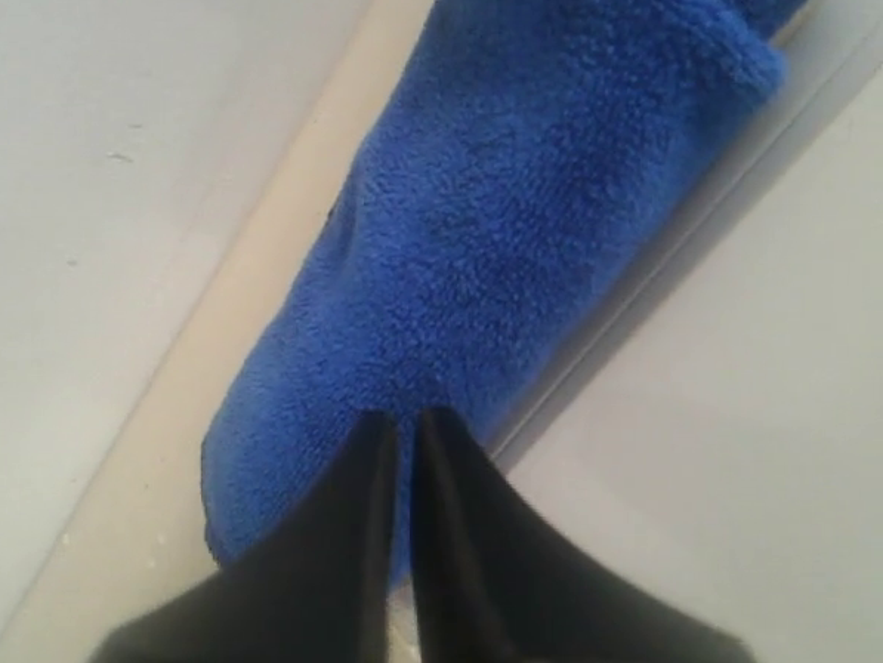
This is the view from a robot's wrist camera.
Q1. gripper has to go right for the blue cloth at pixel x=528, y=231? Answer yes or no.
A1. yes

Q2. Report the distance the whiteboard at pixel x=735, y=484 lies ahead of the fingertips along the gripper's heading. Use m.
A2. 0.009 m in the pointing direction.

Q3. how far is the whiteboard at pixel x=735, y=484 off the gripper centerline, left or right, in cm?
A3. Close to 5.6 cm right.

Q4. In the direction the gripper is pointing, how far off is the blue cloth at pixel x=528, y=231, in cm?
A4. That'd be 1.4 cm.

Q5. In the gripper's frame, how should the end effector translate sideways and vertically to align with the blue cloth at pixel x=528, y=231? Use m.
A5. Shift 0.018 m right and 0.041 m up.

